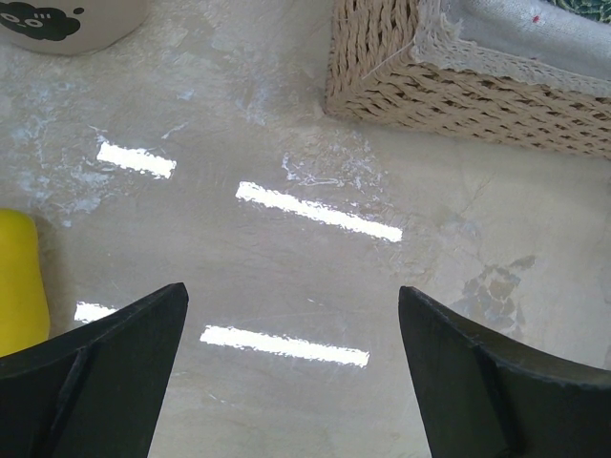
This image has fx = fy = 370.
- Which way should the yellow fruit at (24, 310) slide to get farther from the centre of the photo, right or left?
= left
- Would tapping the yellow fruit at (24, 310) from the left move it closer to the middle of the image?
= yes
